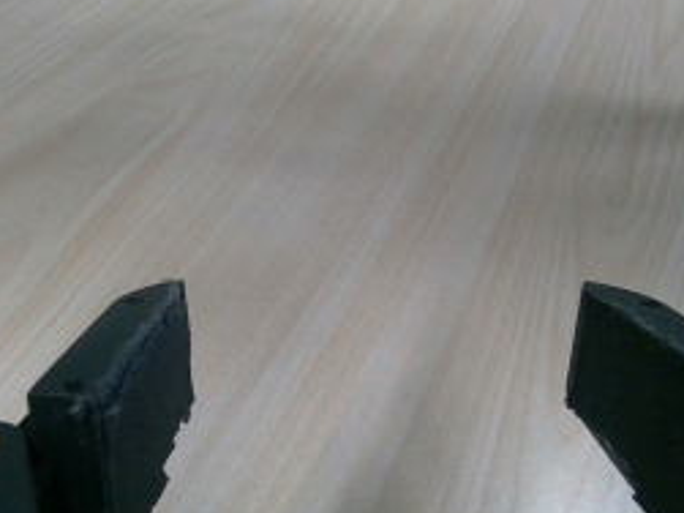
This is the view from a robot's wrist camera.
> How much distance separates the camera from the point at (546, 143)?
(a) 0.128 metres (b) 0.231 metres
b
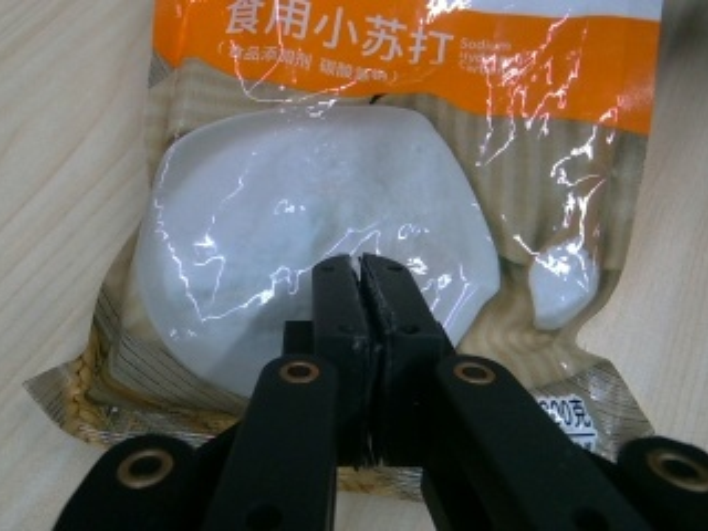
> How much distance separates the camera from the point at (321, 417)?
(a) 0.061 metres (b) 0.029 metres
a
